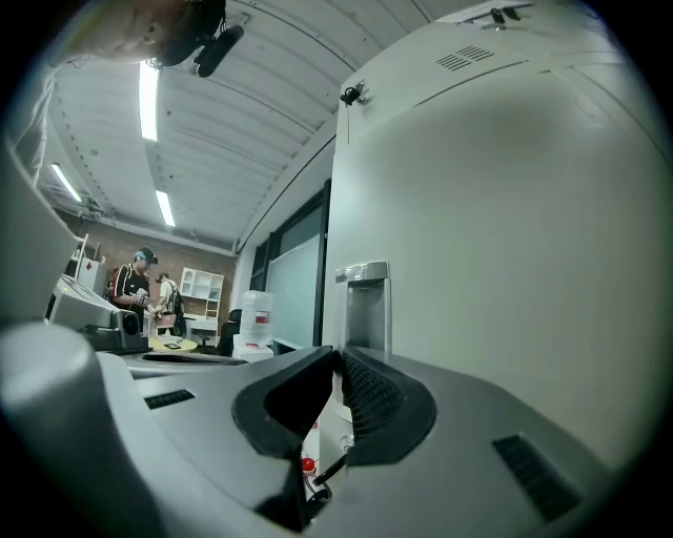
1. Is the spot at pixel x=382, y=198 nearer the camera than the spot at pixel x=208, y=198, or is it the reverse? Reply in plain English.
The spot at pixel x=382, y=198 is closer to the camera.
2. what depth is the metal handle at x=363, y=298 at
Reply in plain English.
Around 0.12 meters.
3. Say which is more distant from the camera: the spot at pixel x=282, y=137 or the spot at pixel x=365, y=274. Reply in plain English.
The spot at pixel x=282, y=137, it's more distant.
4. From the camera, how far is the spot at pixel x=325, y=216? Reply in plain English.
It's roughly 1.45 meters from the lens.
